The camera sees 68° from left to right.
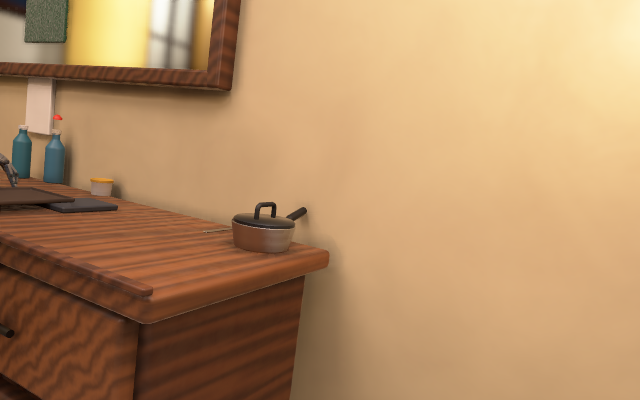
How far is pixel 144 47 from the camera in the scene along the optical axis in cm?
153.8

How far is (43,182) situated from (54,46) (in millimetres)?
513

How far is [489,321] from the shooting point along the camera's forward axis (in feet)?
3.497

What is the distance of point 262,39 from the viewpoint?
1353mm

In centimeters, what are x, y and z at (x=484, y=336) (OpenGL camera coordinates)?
(37.3, -30.9, -107.2)

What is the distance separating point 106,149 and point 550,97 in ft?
4.736

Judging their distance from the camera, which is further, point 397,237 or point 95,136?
point 95,136

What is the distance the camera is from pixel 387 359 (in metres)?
1.191

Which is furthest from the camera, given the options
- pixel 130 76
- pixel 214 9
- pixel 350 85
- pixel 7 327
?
pixel 130 76

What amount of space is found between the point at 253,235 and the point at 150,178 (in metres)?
0.690

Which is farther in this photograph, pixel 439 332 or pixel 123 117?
pixel 123 117

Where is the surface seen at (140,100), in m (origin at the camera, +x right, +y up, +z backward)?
(-0.611, 0.339, -1.611)

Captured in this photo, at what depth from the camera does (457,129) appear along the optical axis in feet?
3.572

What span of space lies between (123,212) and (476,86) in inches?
39.95

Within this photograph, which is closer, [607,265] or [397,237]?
[607,265]

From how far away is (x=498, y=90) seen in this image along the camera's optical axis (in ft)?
3.420

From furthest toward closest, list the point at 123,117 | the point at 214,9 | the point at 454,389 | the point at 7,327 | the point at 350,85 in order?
the point at 123,117 > the point at 214,9 > the point at 350,85 > the point at 454,389 > the point at 7,327

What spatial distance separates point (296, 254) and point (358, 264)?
18.8cm

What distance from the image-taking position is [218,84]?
4.469 feet

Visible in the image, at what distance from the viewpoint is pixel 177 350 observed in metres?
0.859

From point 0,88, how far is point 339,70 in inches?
65.01

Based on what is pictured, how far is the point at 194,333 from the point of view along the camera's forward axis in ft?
2.925

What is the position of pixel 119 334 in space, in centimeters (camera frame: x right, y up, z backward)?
(-32.7, -21.9, -77.1)
